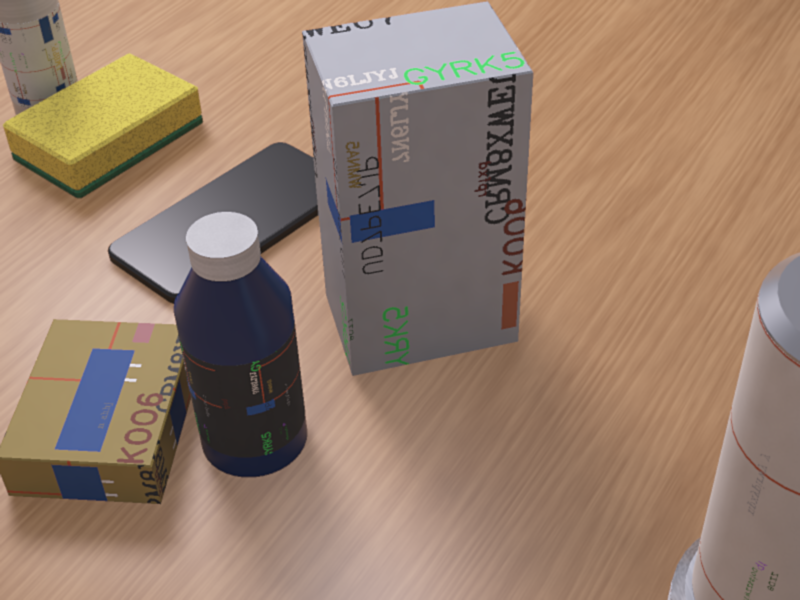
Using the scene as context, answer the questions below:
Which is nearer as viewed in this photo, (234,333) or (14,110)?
(234,333)

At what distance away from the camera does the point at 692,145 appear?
0.77 meters

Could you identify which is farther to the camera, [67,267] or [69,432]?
[67,267]

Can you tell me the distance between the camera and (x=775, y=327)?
0.31 metres

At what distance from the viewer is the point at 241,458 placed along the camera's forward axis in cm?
57.5

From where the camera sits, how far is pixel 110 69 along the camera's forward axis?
80.0cm

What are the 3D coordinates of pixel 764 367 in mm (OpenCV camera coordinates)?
(94, 17, 315)

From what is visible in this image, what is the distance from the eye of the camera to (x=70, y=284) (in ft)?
2.26

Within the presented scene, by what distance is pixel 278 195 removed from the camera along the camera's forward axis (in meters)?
0.73

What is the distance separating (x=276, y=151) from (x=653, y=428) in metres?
0.30

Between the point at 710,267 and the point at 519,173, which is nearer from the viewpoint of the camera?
the point at 519,173

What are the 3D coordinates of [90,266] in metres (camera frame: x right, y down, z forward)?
(-0.177, -0.019, 0.700)

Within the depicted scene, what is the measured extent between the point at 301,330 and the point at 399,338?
6.4cm

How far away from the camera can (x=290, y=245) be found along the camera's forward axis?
0.71 meters

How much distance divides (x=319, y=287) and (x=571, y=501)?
19.6cm

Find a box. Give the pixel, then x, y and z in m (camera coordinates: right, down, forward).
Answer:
(98,414), at (-0.142, 0.054, 0.578)

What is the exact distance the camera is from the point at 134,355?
1.989ft

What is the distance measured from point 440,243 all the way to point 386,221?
0.107 ft
